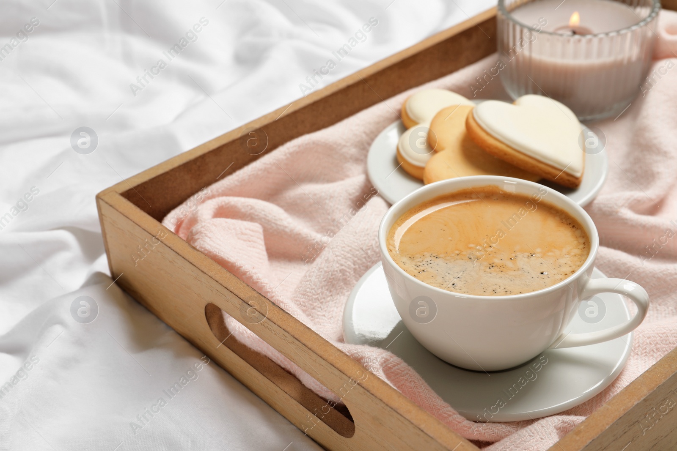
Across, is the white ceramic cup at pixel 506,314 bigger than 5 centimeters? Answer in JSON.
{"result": true}
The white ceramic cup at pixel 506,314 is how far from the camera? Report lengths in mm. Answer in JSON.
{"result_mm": 511}
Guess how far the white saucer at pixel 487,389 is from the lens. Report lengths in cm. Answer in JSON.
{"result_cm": 54.4}
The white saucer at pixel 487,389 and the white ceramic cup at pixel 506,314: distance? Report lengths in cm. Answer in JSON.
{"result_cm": 5.2}
